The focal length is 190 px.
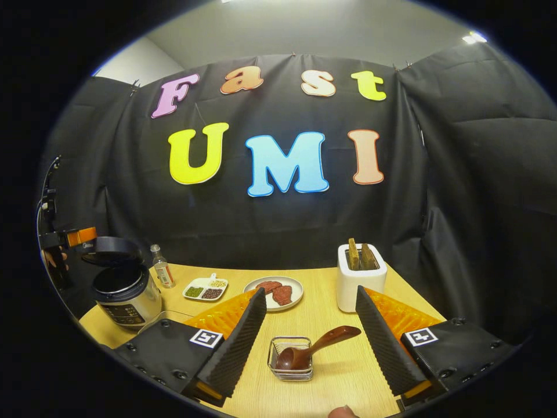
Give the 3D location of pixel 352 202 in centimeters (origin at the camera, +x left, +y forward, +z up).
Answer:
(-33.0, 79.1, 3.2)

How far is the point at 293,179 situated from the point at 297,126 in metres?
0.289

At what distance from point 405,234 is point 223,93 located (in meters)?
1.265

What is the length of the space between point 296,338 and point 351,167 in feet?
2.537

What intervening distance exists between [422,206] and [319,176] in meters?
0.561

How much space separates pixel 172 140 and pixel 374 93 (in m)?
1.122

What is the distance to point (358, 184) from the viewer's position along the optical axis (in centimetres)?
78.4

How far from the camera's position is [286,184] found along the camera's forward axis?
803 mm

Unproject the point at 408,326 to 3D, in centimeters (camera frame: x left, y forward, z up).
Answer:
(-6.5, 6.1, -7.2)

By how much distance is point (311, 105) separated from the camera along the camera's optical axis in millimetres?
777

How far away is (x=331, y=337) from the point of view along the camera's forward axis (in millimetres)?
172

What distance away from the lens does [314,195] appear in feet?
2.624

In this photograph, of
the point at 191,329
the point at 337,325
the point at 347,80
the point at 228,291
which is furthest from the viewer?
the point at 347,80

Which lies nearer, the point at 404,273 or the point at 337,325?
the point at 337,325

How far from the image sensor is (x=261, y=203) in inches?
32.18

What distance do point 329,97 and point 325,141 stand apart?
0.995 feet

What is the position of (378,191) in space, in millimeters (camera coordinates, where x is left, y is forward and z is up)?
(-461, 780, 94)

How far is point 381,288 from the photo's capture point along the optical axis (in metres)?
0.358

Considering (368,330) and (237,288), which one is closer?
(368,330)

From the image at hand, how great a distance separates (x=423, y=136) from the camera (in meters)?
0.689

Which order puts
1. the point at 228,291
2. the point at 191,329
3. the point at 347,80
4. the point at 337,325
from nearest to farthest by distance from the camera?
the point at 191,329, the point at 337,325, the point at 228,291, the point at 347,80

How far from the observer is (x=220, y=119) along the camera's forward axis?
2.622 ft

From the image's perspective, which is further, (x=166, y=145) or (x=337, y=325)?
(x=166, y=145)
